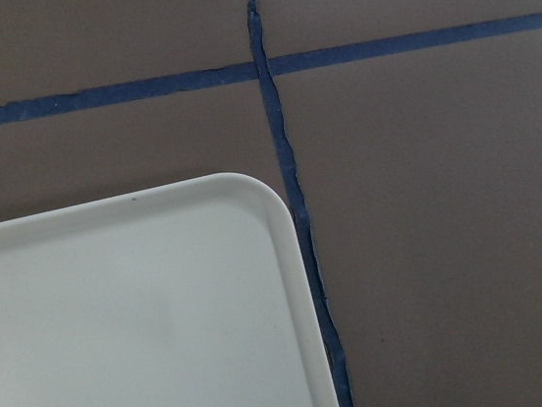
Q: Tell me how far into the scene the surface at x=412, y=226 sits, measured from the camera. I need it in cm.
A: 26.9 centimetres
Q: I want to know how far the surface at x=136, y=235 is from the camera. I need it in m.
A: 0.229 metres
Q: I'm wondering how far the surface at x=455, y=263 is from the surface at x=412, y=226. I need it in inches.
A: 1.4 inches
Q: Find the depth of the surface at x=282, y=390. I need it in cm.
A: 24.0 centimetres
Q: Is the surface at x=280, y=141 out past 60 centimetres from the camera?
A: No
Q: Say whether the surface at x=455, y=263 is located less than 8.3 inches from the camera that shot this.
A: No
